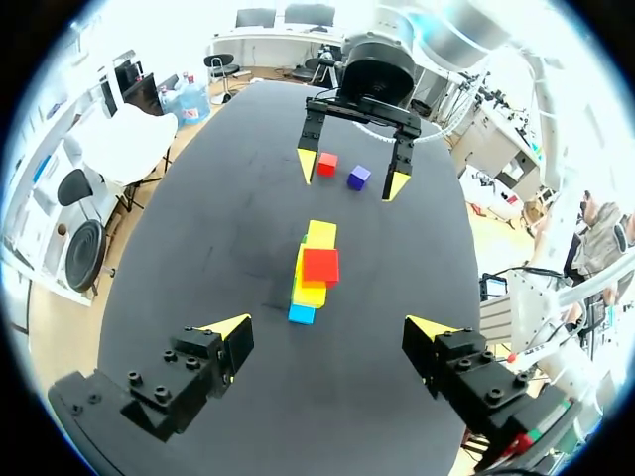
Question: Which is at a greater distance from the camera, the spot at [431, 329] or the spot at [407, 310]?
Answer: spot at [407, 310]

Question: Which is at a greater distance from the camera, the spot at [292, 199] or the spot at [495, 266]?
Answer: spot at [495, 266]

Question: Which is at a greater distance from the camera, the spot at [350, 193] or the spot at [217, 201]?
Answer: spot at [350, 193]

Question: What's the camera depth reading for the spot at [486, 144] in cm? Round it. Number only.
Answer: 130

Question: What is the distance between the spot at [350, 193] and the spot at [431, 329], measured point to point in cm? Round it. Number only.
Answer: 32

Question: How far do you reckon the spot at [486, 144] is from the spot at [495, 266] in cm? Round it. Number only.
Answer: 108

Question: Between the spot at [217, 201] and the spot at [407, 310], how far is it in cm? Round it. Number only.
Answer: 36

